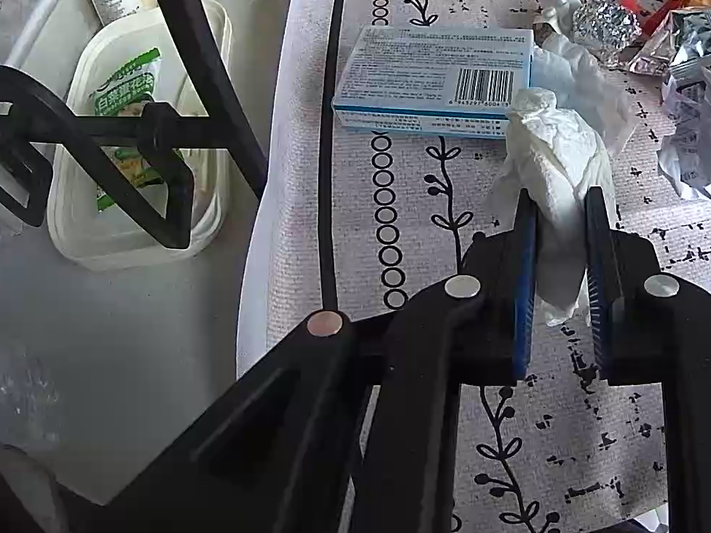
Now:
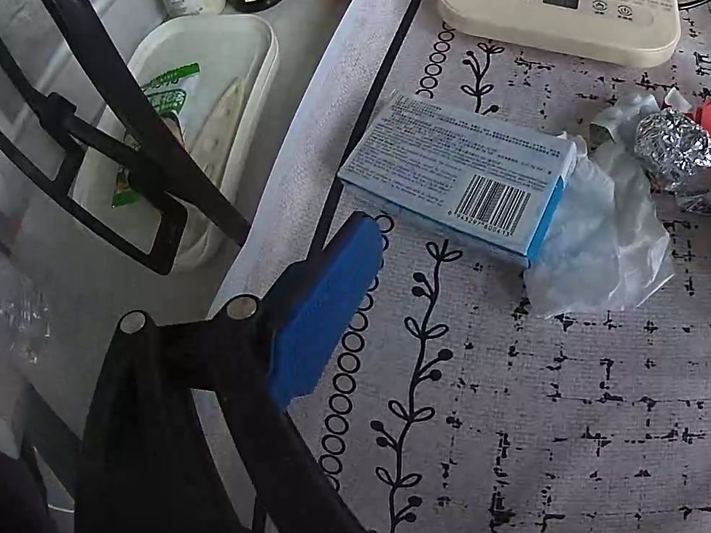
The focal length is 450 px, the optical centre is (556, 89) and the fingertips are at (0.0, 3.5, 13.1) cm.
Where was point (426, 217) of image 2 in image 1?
[429, 113]
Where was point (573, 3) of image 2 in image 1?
out of view
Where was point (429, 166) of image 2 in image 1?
[417, 73]
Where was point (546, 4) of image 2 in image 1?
out of view
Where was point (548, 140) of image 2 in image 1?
[510, 32]
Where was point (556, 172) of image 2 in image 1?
[526, 53]
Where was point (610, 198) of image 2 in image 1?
[569, 74]
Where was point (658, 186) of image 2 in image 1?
[601, 62]
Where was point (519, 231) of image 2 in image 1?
[515, 100]
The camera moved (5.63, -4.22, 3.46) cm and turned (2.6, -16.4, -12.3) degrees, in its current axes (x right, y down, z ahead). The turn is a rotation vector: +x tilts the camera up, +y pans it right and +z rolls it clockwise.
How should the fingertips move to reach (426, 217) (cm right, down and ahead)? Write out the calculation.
Match in image 1: (429, 113)
Lens distortion: small
Corrected for the turn = (429, 113) rotated by (-2.6, 16.4, 12.3) degrees = (556, 119)
Parallax in x = 556 - 426 = 130 px
Pixels from centre = 556 - 556 = 0 px
Depth = (focal length * move right - pixels from centre * move ahead) / parallax = (450 * 5.63 - 0 * 3.46) / 130 = (2533.5 - 0) / 130 = 2533.5 / 130 = 19.5 cm
Right of the camera ~ -6.0 cm
Down from the camera ~ 5.9 cm
Offset = (right, down, depth) - fingertips = (-6.0, 5.9, 19.5) - (0.0, 3.5, 13.1) = (-6.0, 2.4, 6.4) cm
Would the fingertips close on that exact spot? no
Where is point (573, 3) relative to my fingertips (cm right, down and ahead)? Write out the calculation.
Match in image 1: out of view, so can't triangulate
Depth by eye ~ 30.2 cm
Right of the camera = (x - centre x) * depth / focal length = (573 - 556) * 30.2 / 450 = 1.1 cm
Down from the camera = (y - centre y) * depth / focal length = (3 - 89) * 30.2 / 450 = -5.8 cm
Offset = (right, down, depth) - fingertips = (1.1, -5.8, 30.2) - (0.0, 3.5, 13.1) = (1.1, -9.3, 17.1) cm
Would the fingertips close on that exact spot? no
